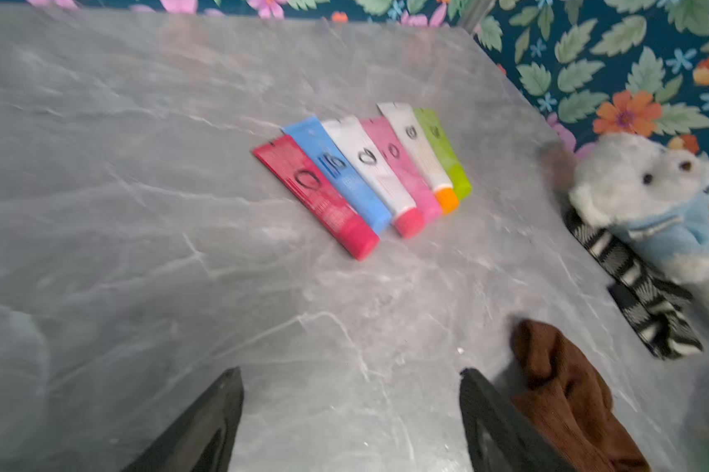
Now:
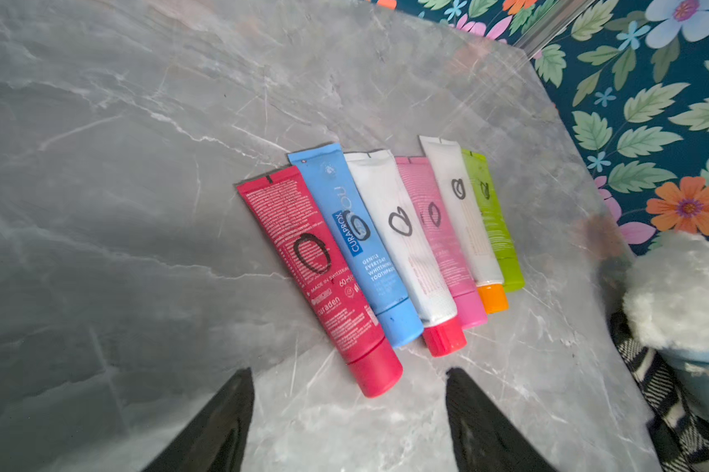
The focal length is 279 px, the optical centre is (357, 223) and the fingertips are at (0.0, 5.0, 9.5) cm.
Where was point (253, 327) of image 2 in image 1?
[277, 229]
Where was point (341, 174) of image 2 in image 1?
[320, 134]
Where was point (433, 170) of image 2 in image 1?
[390, 124]
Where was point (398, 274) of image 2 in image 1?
[368, 186]
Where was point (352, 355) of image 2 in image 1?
[343, 233]
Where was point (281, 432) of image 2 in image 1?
[306, 285]
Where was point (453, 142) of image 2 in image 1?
[404, 103]
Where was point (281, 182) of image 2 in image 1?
[280, 144]
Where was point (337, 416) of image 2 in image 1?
[341, 277]
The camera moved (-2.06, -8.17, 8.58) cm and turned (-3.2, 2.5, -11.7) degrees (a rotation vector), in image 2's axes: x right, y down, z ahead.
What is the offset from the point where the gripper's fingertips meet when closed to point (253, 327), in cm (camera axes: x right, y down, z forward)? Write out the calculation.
In image 1: (277, 229)
Lens distortion: small
Without the rotation = (277, 229) rotated by (3.2, -2.5, 11.7) degrees = (266, 196)
Parallax in y = 196 - 327 = -131 px
Pixels from centre = 196 - 223 = -27 px
Depth = (focal length × move down - pixels from centre × move ahead) / parallax = (279 × (-8.17) - (-27) × 8.58) / (-131) = (-2279.43 - (-231.66)) / (-131) = -2047.77 / (-131) = 15.6 cm
Right of the camera ≈ -5.8 cm
Down from the camera ≈ 5.4 cm
Offset = (right, down, depth) - fingertips = (-5.8, 5.4, 15.6) - (0.0, 5.0, 9.5) = (-5.8, 0.4, 6.1) cm
Would closing now pinch that exact spot? no
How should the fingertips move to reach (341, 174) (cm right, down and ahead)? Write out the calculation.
In image 1: (320, 134)
Lens distortion: small, but non-square pixels can throw off triangulation
Depth by eye ≈ 21.2 cm
Right of the camera ≈ -1.2 cm
Down from the camera ≈ -3.5 cm
Offset = (right, down, depth) - fingertips = (-1.2, -3.5, 21.2) - (0.0, 5.0, 9.5) = (-1.2, -8.5, 11.7) cm
Would closing now pinch that exact spot? no
